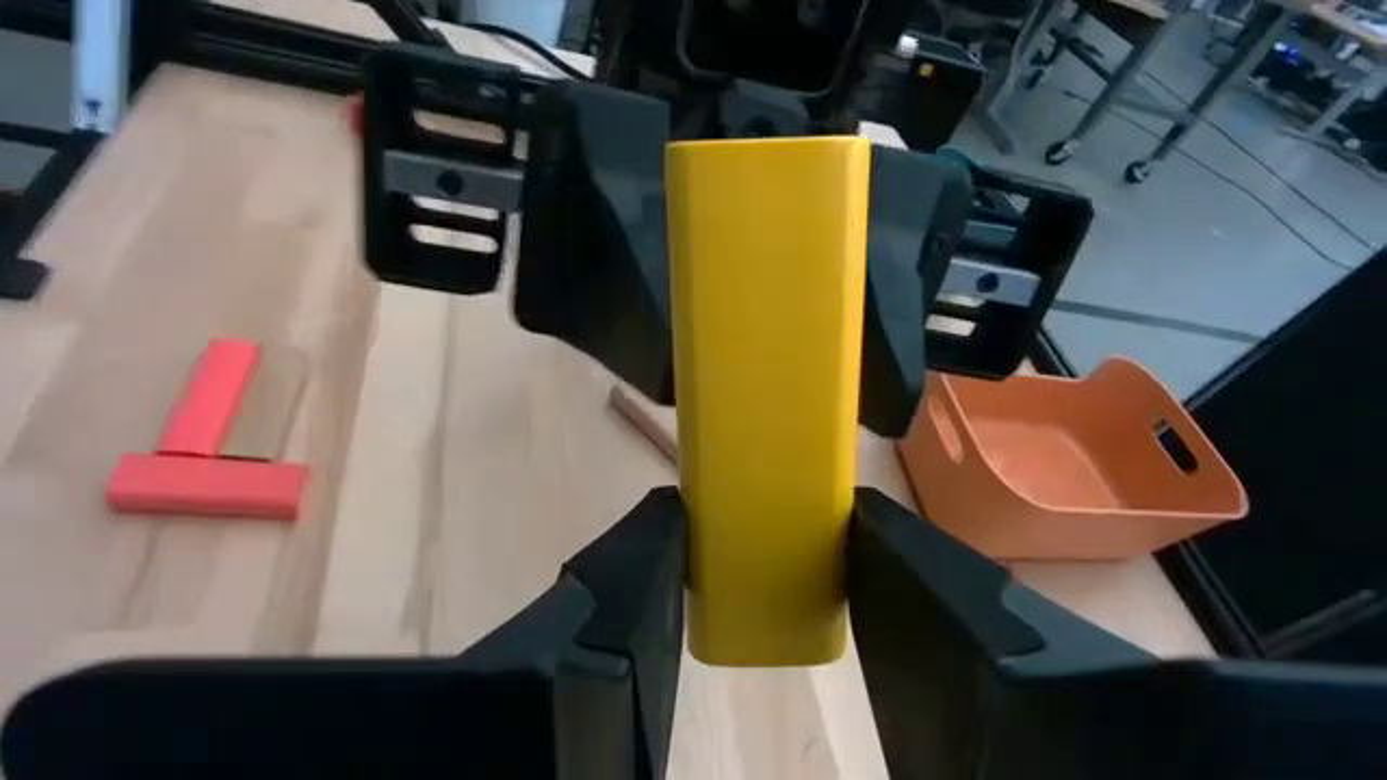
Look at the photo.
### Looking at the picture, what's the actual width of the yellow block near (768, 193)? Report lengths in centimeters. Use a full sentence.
The estimated width of the yellow block near (768, 193) is 2.3 centimeters.

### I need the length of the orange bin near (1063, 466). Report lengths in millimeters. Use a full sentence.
The physical length of the orange bin near (1063, 466) comes to roughly 212 millimeters.

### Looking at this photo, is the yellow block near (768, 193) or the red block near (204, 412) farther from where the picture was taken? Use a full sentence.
Comparing the red block near (204, 412) and the yellow block near (768, 193), the more distant object is the red block.

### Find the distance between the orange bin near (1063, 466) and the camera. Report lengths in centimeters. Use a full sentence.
The distance from the camera to the orange bin near (1063, 466) is 52.9 centimeters.

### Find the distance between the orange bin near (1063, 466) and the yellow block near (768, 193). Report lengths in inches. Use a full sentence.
The estimated distance from the yellow block near (768, 193) to the orange bin near (1063, 466) is 20.7 inches.

